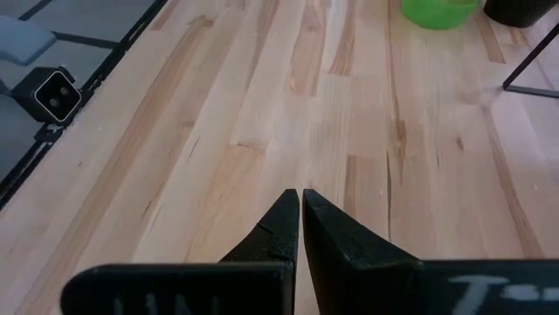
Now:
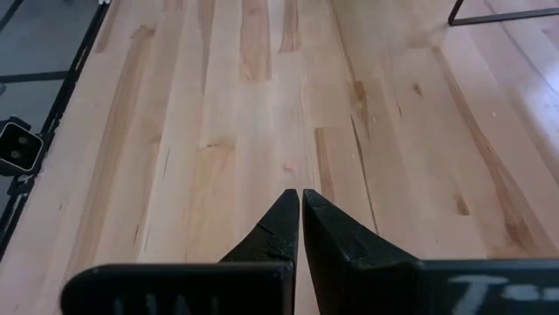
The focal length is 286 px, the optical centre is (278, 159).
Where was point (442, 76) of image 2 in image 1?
[487, 136]
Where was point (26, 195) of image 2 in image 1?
[51, 144]
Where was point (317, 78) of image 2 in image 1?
[361, 106]
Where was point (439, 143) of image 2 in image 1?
[473, 203]
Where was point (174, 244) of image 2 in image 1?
[181, 232]
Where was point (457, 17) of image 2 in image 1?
[512, 84]
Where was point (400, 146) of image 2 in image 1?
[431, 195]
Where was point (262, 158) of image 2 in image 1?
[289, 170]
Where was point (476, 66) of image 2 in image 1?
[524, 136]
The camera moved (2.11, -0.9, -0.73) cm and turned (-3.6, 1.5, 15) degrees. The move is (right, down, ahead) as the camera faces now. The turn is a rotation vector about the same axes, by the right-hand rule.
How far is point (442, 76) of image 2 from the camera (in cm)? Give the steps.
Same point in image 1: (487, 136)
Lens distortion: small
Without the rotation = (487, 136) rotated by (3.6, -1.5, -15) degrees = (463, 66)
Parallax in x = 463 − 442 = 21 px
Pixels from centre = 463 − 278 = 185 px
Depth = (focal length × move right − pixels from centre × move ahead) / parallax = (286 × 2.11 − 185 × (-0.73)) / 21 = (603.46 − (-135.05)) / 21 = 738.51 / 21 = 35.2 cm
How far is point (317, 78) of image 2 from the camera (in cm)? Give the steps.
Same point in image 1: (361, 106)
Lens distortion: small
Without the rotation = (361, 106) rotated by (3.6, -1.5, -15) degrees = (335, 69)
Parallax in x = 335 − 317 = 18 px
Pixels from centre = 335 − 278 = 57 px
Depth = (focal length × move right − pixels from centre × move ahead) / parallax = (286 × 2.11 − 57 × (-0.73)) / 18 = (603.46 − (-41.61)) / 18 = 645.07 / 18 = 35.8 cm
